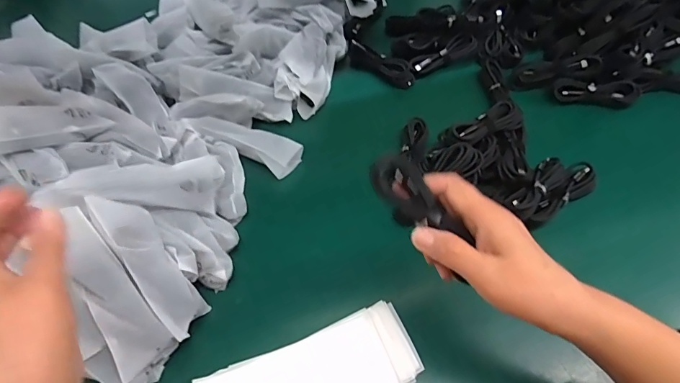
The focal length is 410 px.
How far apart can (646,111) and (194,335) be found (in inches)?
25.42

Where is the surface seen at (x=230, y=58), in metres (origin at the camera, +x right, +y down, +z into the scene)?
(-0.143, -0.174, 0.537)

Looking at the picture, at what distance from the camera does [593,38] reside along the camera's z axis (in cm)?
56.7

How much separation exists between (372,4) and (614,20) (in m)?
0.337

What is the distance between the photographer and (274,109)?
0.548 meters

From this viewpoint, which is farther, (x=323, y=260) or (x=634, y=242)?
(x=634, y=242)

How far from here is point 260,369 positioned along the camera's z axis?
0.359m

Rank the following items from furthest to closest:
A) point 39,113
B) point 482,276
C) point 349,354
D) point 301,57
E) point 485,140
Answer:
point 301,57, point 485,140, point 39,113, point 349,354, point 482,276

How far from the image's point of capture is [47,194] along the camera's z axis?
370 mm

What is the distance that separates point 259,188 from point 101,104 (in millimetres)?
216

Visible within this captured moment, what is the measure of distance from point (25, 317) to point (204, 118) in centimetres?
34.5

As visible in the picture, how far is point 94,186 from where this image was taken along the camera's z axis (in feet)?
1.221

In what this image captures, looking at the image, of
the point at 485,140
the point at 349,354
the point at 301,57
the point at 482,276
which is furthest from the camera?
the point at 301,57

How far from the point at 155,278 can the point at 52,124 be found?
0.690ft

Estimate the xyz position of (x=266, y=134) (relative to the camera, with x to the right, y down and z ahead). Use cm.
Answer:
(-9.2, -7.2, 51.5)

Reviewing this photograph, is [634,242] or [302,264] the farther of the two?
[634,242]

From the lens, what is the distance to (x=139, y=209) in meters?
0.397

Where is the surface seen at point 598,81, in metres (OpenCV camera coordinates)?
(0.362, -0.154, 0.573)

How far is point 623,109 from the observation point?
0.572m

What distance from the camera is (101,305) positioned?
34.8cm

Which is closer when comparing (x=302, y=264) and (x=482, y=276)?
(x=482, y=276)

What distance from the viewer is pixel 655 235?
0.563 m

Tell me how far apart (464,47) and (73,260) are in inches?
22.06
